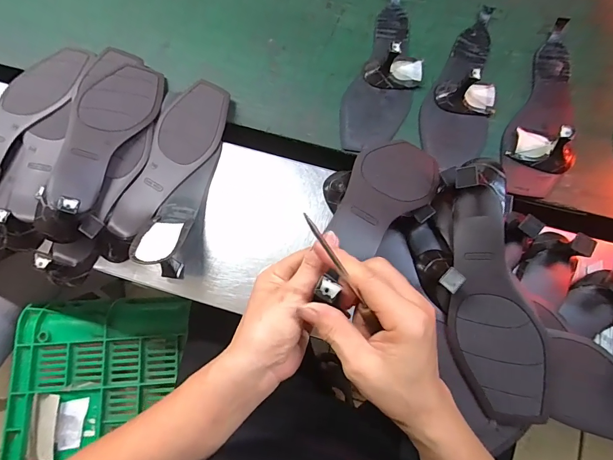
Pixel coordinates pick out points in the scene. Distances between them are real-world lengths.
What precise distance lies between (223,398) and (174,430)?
44 millimetres

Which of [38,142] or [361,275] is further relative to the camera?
[38,142]

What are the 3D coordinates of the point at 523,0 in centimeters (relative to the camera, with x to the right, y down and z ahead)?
(32.1, -33.9, 52.2)

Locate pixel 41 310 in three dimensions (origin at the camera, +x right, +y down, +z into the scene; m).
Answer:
(-0.471, 0.144, 0.642)

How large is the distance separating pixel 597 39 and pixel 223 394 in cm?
67.1

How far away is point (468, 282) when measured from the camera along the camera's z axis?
1.180 ft

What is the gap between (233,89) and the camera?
0.502 m

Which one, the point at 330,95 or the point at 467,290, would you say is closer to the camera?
the point at 467,290

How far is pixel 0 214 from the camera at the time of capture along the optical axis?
391mm

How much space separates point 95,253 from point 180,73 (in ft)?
0.893

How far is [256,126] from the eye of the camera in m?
0.483

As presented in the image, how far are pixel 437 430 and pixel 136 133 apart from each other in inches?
17.84

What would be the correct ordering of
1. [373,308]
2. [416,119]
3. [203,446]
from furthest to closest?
[416,119], [203,446], [373,308]

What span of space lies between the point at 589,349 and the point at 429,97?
351 millimetres

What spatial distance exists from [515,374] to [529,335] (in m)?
0.106

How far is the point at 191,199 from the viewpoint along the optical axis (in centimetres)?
42.9

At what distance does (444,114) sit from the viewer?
1.555 ft

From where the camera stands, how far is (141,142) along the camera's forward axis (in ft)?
1.483

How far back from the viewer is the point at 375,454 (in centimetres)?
38.5

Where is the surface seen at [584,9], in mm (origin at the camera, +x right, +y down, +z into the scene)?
(414, -327, 520)

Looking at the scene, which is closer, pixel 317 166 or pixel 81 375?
pixel 317 166

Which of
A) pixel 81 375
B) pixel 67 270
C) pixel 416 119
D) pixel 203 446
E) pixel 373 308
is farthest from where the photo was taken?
pixel 81 375

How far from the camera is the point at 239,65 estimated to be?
51.4cm
